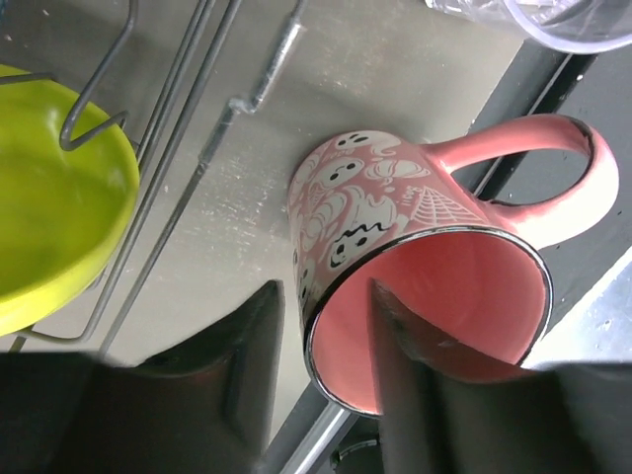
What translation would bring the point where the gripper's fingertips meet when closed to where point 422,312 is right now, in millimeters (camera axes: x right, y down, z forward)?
(49, 18, 41)

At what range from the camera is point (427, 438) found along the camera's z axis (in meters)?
0.06

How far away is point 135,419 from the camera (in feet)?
0.15

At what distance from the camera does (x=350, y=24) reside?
18.3cm

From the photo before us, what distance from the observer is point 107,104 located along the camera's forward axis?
0.19 metres

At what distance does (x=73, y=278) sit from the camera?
112 mm

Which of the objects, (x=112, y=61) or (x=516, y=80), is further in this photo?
(x=516, y=80)

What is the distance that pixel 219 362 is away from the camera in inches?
2.81

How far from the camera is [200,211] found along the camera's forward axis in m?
0.22

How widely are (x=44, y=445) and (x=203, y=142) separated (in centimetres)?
18.7

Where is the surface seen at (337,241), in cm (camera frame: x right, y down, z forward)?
(0.5, 0.1, 12.7)

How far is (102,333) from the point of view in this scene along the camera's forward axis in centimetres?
25.6

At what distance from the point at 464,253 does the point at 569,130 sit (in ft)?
0.21

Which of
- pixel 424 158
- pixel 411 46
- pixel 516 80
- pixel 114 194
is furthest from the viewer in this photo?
pixel 516 80

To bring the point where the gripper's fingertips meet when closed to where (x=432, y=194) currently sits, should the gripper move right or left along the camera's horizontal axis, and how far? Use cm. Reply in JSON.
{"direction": "right", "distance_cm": 3.6}

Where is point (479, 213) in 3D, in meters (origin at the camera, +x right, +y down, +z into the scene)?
(0.049, -0.007, 0.119)

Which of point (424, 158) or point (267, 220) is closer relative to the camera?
point (424, 158)

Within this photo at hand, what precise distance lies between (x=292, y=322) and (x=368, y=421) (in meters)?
0.13

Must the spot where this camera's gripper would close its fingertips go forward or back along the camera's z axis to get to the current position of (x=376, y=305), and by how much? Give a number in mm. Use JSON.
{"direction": "back", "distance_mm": 32}

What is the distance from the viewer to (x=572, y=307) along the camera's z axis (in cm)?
29.0

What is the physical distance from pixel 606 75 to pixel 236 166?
0.693 ft

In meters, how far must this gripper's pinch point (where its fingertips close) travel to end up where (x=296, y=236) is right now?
0.03

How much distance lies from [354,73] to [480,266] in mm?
112

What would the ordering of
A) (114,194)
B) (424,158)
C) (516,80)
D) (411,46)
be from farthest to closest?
(516,80) > (411,46) > (424,158) > (114,194)

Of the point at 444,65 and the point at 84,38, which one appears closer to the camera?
the point at 84,38

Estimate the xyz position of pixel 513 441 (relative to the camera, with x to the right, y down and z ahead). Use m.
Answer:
(0.019, 0.020, 0.038)

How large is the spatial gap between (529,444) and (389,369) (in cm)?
5.8
